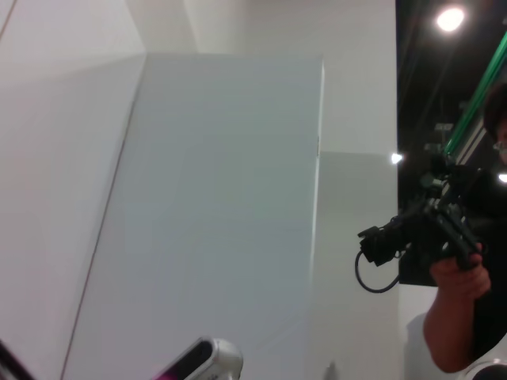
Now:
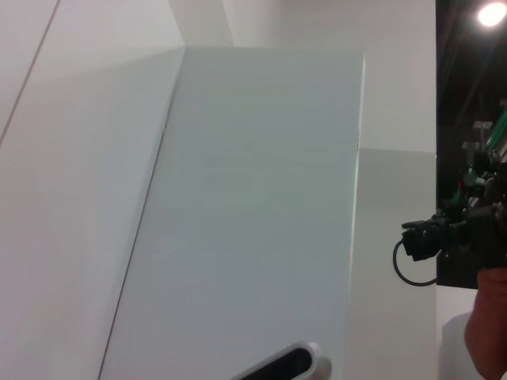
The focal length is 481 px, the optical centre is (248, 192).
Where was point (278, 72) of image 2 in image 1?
[239, 78]
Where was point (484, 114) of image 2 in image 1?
[444, 116]
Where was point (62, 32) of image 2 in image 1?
[16, 40]
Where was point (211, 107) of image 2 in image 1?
[173, 112]
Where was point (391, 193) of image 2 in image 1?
[355, 195]
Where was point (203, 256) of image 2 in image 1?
[165, 262]
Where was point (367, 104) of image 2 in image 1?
[331, 108]
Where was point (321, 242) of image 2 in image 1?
[282, 246]
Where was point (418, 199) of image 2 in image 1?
[381, 200]
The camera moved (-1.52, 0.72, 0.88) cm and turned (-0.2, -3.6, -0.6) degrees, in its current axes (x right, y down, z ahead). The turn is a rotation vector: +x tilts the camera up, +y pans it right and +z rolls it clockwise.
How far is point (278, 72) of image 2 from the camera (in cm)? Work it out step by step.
Same point in image 1: (239, 78)
Lens distortion: small
With the camera's turn undone = (239, 78) rotated by (0.2, 3.6, 0.6) degrees = (270, 76)
Shift in x = 270 - 278 = -8 px, too small to triangulate
Estimated depth: about 105.0 cm
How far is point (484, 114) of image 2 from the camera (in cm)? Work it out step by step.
Same point in image 1: (444, 116)
Lens distortion: small
With the camera's turn undone = (444, 116) rotated by (0.2, 3.6, 0.6) degrees = (481, 114)
Shift in x = 481 - 484 = -3 px, too small to triangulate
Estimated depth: about 503.6 cm
